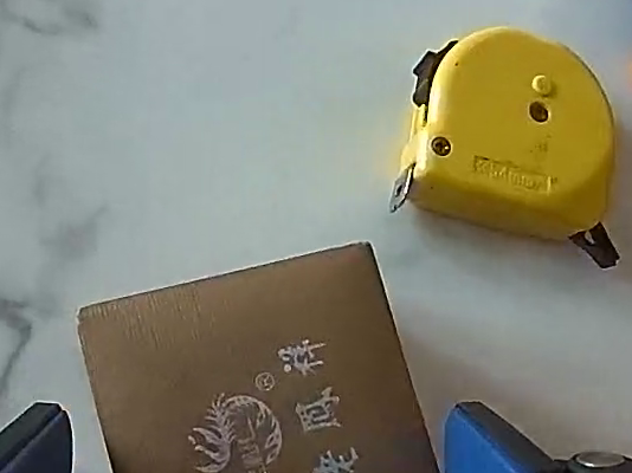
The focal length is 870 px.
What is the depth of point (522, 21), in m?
0.223
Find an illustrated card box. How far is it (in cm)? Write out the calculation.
Position in the image: (263, 426)
Edges: (111, 465), (411, 382)
Apparent size = √((411 - 111)² + (465 - 382)²) = 311 px
Physical size ≈ 5.0 cm
Depth = focal length × physical size / apparent size = 870 × 5.0 / 311 = 14.0 cm
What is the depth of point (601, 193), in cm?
19.5
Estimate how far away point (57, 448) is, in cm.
12.4
